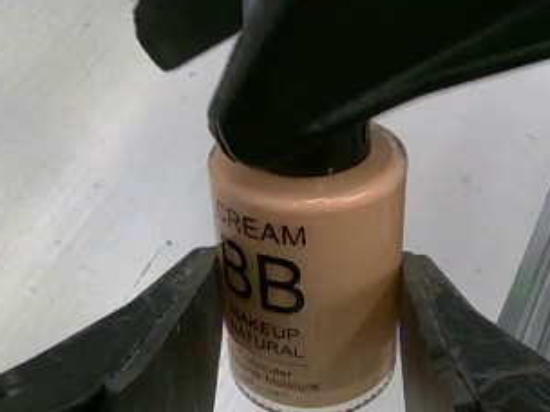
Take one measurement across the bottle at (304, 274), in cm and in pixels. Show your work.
Actual size ≈ 3.4 cm
Edges: (222, 283), (400, 265)
Size in pixels = √((400 - 222)² + (283 - 265)²) = 179 px
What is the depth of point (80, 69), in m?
0.278
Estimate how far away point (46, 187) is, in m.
0.262
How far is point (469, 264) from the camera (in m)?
0.349
